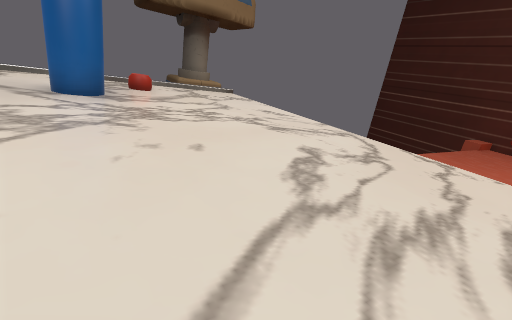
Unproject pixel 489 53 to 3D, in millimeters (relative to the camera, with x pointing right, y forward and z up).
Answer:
(2111, 2319, 963)

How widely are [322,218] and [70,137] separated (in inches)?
6.81

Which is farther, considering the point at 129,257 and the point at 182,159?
the point at 182,159

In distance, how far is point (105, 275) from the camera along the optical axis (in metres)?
0.07

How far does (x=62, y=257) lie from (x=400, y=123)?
3.45 m

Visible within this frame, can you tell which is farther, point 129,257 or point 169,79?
point 169,79

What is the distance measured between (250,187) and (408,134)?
3.32 metres

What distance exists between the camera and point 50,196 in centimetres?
10.6

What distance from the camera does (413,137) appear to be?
2.90 metres

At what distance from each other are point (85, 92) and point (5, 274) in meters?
0.32

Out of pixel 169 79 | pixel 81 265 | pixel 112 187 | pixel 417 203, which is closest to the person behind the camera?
pixel 81 265

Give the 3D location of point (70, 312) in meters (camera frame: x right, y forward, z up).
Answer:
(-0.045, 0.062, -0.037)

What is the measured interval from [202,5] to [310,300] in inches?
38.96

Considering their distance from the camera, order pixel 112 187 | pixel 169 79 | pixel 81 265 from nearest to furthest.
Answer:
pixel 81 265, pixel 112 187, pixel 169 79

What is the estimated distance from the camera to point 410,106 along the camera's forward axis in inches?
114.59

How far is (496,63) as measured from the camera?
2282 mm

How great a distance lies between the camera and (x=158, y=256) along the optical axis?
83 mm

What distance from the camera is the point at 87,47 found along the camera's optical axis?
1.025 feet

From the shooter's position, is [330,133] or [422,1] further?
[422,1]

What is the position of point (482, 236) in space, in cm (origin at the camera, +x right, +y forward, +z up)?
(11.5, 13.1, -3.9)

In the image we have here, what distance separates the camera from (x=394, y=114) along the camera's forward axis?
306.8 centimetres

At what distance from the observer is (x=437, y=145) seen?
2702 mm

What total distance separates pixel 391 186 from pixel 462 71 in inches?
123.02
